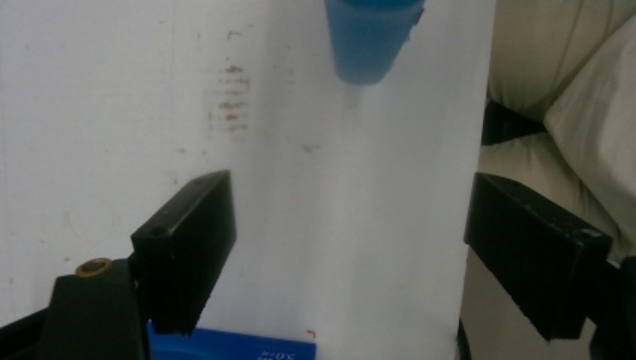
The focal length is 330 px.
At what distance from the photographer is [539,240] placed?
7.4 centimetres

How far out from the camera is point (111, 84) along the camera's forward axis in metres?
0.322

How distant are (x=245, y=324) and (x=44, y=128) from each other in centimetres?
28.8

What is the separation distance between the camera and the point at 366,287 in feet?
1.060

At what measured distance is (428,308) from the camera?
1.055 feet

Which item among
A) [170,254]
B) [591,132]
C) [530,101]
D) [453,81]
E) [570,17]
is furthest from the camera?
[530,101]

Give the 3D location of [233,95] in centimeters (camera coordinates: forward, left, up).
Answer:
(31.5, 8.3, 8.3)

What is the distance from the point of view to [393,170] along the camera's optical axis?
0.312 m

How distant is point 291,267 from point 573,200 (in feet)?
1.183

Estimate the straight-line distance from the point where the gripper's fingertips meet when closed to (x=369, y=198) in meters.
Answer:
0.206

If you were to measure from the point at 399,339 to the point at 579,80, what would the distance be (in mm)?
371

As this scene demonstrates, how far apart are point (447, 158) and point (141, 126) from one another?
0.301 metres

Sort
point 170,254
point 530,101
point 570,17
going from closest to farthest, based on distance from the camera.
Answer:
1. point 170,254
2. point 570,17
3. point 530,101

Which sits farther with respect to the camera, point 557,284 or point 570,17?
point 570,17

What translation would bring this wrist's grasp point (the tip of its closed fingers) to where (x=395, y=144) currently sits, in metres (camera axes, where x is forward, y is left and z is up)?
(0.197, -0.063, 0.041)

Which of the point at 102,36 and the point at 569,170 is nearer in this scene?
the point at 102,36

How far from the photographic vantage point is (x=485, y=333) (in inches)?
32.37

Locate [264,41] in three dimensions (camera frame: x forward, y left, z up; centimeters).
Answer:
(30.9, 5.1, 13.2)

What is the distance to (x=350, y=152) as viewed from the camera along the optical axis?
313mm

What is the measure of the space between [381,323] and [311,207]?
136 mm

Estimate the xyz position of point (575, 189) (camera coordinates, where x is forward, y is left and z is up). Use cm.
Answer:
(40.6, -32.3, -1.2)

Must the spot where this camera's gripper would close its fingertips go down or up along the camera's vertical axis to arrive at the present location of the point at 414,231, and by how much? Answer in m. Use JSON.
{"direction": "down", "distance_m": 0.042}

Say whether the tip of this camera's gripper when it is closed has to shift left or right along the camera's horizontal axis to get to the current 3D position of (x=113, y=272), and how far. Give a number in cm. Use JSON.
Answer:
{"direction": "left", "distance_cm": 5.1}

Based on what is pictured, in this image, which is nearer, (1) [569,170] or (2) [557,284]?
(2) [557,284]

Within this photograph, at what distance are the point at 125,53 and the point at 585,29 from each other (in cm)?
51.8

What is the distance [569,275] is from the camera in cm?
6.6

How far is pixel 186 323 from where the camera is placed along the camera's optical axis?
74mm
